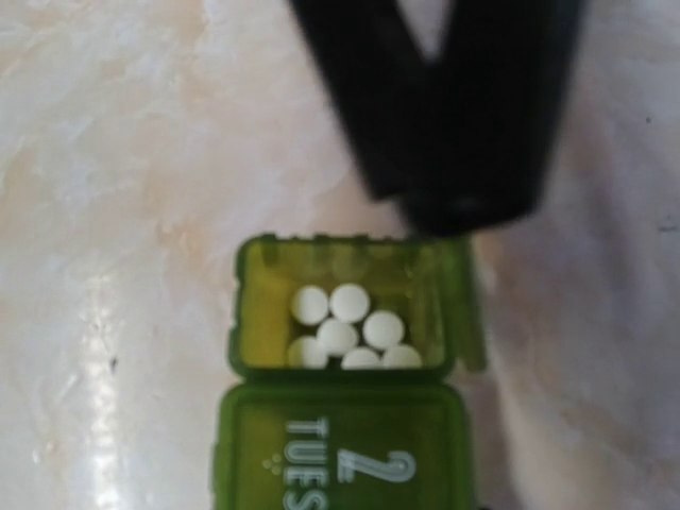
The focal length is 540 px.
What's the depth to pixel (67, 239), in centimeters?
13 cm.
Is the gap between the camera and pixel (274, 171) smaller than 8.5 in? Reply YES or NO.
YES.
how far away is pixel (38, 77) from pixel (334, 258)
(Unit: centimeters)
13 cm.
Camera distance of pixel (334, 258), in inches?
4 in.
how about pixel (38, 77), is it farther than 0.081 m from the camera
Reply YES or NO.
YES.
